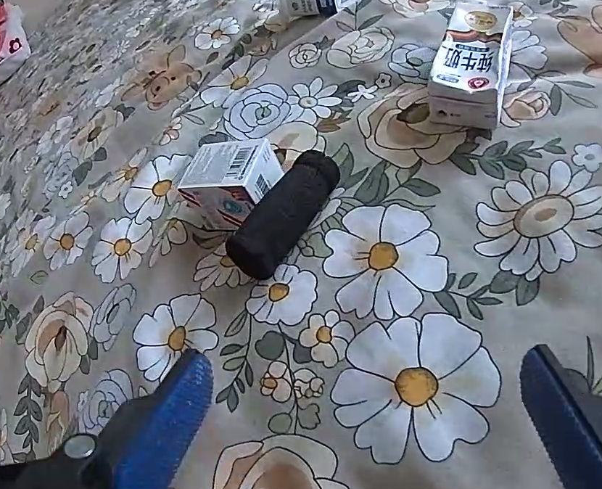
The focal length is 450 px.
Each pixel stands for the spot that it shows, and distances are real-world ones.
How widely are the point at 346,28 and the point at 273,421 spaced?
0.36 meters

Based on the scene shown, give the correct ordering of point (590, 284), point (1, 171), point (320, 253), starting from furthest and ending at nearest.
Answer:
point (1, 171)
point (320, 253)
point (590, 284)

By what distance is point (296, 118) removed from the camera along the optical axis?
35.9cm

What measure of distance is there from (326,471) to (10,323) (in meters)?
0.36

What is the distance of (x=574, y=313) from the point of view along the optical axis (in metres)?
0.19

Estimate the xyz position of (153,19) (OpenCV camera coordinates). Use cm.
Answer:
(-29.1, -41.4, 72.7)

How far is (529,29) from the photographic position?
315 millimetres

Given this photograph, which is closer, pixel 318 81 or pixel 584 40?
pixel 584 40

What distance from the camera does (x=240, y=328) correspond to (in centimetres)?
25.8

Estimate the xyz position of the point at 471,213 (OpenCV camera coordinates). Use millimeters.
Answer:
(99, -18, 247)

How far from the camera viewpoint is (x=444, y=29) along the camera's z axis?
0.35 m

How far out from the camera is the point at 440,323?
21.6cm

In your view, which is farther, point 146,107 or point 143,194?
point 146,107

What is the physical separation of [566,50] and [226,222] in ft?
0.97

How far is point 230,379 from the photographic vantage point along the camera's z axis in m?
0.24

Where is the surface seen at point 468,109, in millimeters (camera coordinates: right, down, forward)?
(109, -90, 269)

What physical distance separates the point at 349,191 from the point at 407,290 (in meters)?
0.08

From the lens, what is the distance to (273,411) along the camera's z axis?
0.23m

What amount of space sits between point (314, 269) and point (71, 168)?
1.303 ft

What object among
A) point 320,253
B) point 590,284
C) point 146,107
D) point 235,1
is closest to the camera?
point 590,284

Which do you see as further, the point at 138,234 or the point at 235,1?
the point at 235,1

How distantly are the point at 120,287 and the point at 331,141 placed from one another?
194 millimetres

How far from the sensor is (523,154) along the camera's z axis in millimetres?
252
